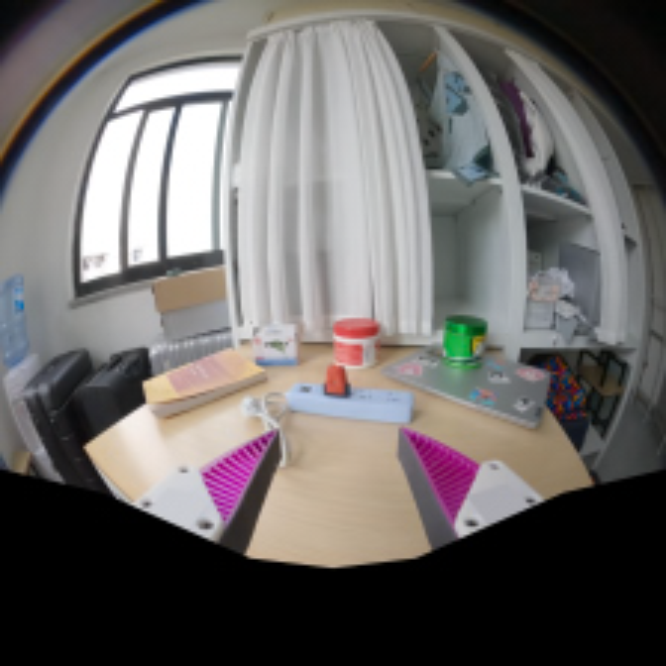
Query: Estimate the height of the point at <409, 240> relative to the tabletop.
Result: roughly 0.261 metres
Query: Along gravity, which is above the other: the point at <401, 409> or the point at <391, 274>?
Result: the point at <391, 274>
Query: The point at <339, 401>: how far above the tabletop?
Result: roughly 0.027 metres
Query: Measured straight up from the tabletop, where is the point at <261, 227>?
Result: roughly 0.317 metres
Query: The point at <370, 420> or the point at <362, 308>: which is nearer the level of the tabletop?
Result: the point at <370, 420>
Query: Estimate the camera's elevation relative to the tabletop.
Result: roughly 0.223 metres
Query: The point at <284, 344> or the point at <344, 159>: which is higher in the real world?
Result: the point at <344, 159>
